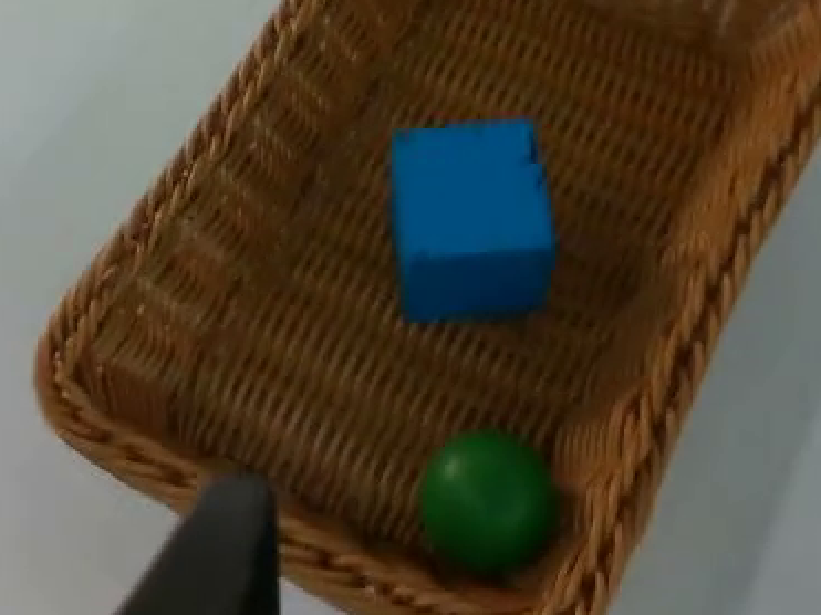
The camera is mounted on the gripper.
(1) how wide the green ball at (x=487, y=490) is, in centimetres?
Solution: around 4.2 cm
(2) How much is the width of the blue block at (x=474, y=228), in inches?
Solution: around 2.0 in
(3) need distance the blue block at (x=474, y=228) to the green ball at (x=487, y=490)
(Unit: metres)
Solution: around 0.084 m
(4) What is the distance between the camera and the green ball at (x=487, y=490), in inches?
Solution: around 16.2 in
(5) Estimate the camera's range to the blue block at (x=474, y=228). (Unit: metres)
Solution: around 0.439 m
